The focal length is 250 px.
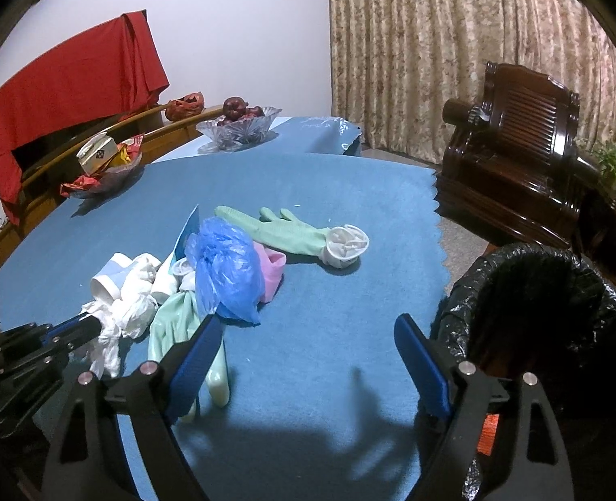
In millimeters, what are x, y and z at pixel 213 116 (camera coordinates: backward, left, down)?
(-1237, 558, -793)

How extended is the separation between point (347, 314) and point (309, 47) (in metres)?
2.482

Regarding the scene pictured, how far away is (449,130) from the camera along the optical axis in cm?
157.4

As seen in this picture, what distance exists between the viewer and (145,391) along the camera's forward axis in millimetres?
54

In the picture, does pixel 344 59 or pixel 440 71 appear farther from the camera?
pixel 344 59

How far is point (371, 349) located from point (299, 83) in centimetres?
236.5

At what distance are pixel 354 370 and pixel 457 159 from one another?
1.179 meters

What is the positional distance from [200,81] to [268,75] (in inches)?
23.65

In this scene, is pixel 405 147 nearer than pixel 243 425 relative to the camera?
No

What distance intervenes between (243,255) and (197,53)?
6.168 feet

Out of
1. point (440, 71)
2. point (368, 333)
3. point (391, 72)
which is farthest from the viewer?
point (391, 72)

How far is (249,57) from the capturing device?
4.872 ft

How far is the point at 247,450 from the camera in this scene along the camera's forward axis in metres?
0.122

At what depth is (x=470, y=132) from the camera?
36.53 inches

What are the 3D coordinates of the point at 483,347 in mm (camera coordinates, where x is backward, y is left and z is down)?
(-237, -220, 121)

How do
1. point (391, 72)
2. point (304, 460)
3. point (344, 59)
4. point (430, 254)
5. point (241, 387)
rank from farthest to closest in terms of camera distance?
point (344, 59) > point (391, 72) > point (430, 254) > point (241, 387) > point (304, 460)

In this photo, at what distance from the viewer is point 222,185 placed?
0.434 meters

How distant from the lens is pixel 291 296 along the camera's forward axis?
0.228 meters

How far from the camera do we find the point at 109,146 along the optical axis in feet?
1.541

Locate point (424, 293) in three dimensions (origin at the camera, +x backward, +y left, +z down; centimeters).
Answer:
(-21.7, -11.2, 4.1)

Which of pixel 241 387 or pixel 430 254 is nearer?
pixel 241 387

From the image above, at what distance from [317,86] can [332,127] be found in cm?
168.7

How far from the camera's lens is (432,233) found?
289 mm
